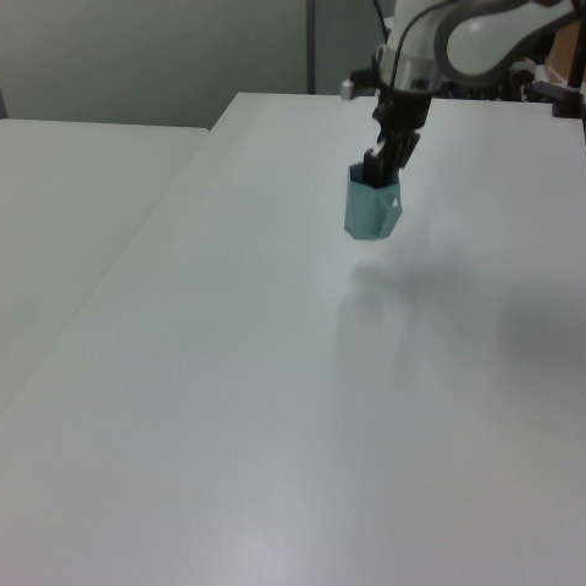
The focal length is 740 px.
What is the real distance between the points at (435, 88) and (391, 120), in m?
0.073
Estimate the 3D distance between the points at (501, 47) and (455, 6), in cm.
12.9
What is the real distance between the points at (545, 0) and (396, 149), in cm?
31.0
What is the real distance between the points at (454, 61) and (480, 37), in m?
0.040
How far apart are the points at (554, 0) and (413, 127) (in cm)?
27.2
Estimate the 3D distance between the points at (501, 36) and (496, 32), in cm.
0.7
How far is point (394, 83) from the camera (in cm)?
105.6
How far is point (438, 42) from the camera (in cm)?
93.4
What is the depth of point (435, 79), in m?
1.048
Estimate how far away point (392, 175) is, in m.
1.178
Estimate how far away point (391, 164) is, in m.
1.142
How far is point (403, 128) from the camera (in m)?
1.092
